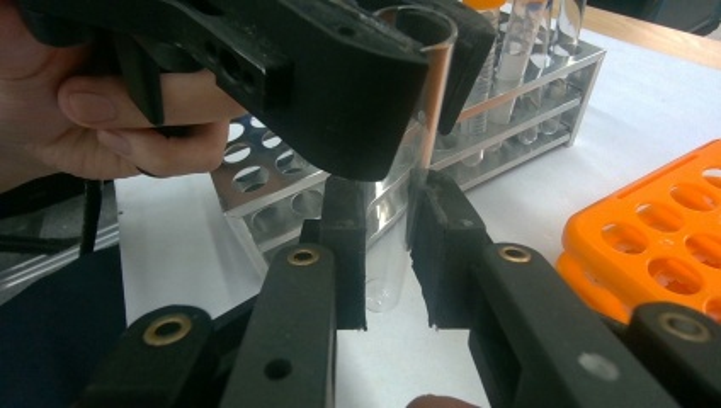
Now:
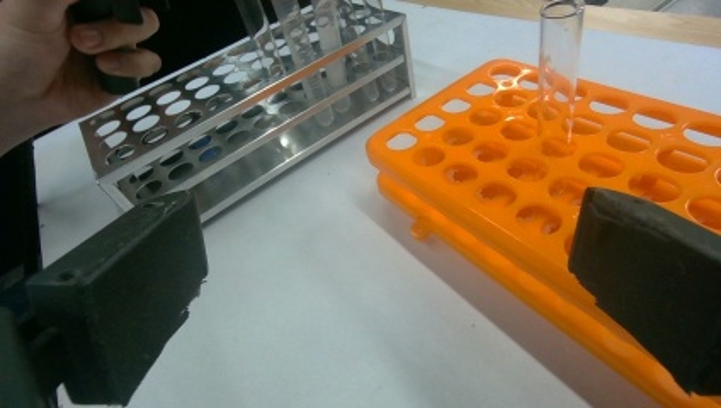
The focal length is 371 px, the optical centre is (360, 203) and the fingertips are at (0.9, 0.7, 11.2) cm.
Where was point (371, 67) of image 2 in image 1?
[540, 108]
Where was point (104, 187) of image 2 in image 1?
[229, 221]
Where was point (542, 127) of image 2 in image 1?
out of view
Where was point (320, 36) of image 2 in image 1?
[502, 66]
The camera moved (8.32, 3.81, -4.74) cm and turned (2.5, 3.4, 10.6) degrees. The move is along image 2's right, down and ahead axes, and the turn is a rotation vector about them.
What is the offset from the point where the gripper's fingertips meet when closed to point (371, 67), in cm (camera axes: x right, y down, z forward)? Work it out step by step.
In image 1: (540, 108)
Lens distortion: small
Corrected for the turn = (540, 108) rotated by (-2.5, -3.4, -10.6) degrees = (494, 99)
Disparity in x = 494 - 371 = 123 px
Pixels from centre = 494 - 360 = 134 px
Depth = (focal length * move right - pixels from centre * move ahead) / disparity = (371 * 8.32 - 134 * (-4.74)) / 123 = (3086.72 - (-635.16)) / 123 = 3721.88 / 123 = 30.3 cm
Right of the camera = (x - centre x) * depth / focal length = (371 - 360) * 30.3 / 371 = 0.9 cm
Down from the camera = (y - centre y) * depth / focal length = (67 - 203) * 30.3 / 371 = -11.1 cm
From the fingertips = (right, down, depth) - fingertips = (0.9, -11.1, 30.3) - (0.9, 0.7, 11.2) = (0.0, -11.8, 19.1) cm
Is that point where the fingertips would close? no
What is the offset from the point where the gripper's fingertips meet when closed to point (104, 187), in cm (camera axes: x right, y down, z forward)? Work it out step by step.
In image 1: (229, 221)
Lens distortion: small
Corrected for the turn = (229, 221) rotated by (-2.5, -3.4, -10.6) degrees = (210, 264)
Disparity in x = 210 - 104 = 106 px
Pixels from centre = 210 - 360 = -150 px
Depth = (focal length * move right - pixels from centre * move ahead) / disparity = (371 * 8.32 - (-150) * (-4.74)) / 106 = (3086.72 - 711) / 106 = 2375.72 / 106 = 22.4 cm
Right of the camera ~ -15.6 cm
Down from the camera ~ -1.0 cm
From the fingertips = (right, down, depth) - fingertips = (-15.6, -1.0, 22.4) - (0.9, 0.7, 11.2) = (-16.5, -1.7, 11.2) cm
Is that point where the fingertips would close? no
